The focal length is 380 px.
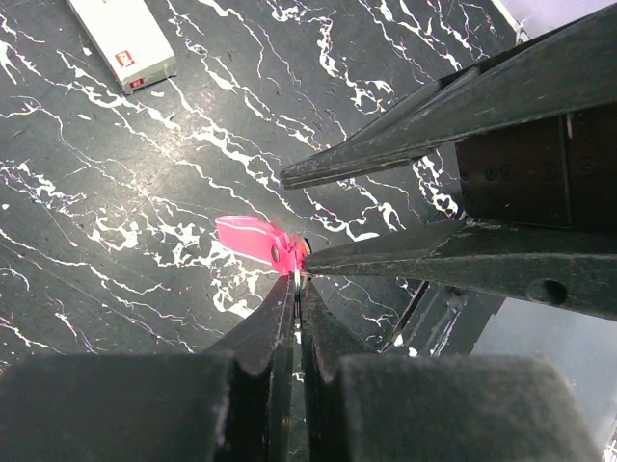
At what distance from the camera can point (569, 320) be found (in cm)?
59.8

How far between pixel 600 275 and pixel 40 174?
390mm

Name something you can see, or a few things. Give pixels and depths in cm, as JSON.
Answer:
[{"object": "magenta-pink strap", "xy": [252, 238], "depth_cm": 17.6}, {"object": "small white rectangular box", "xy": [121, 39], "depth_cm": 31.6}]

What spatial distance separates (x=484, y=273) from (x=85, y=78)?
37.0cm

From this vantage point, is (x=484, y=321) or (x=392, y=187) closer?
(x=392, y=187)

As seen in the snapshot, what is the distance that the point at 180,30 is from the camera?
0.366 m

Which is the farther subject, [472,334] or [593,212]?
[472,334]

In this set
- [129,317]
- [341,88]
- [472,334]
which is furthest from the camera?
[472,334]

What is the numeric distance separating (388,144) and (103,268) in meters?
0.321

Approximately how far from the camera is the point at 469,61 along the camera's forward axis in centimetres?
50.1

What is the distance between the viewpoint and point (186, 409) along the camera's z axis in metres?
0.031

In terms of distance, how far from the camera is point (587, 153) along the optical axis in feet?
0.360

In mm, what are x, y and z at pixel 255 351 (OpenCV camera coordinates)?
(-9, 23, 73)

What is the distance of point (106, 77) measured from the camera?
0.344 meters

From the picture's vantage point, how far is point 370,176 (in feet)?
1.480

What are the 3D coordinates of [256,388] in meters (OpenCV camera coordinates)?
(-0.005, 0.019, 0.045)

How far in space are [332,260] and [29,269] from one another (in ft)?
1.037

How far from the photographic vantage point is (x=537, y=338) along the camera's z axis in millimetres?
572
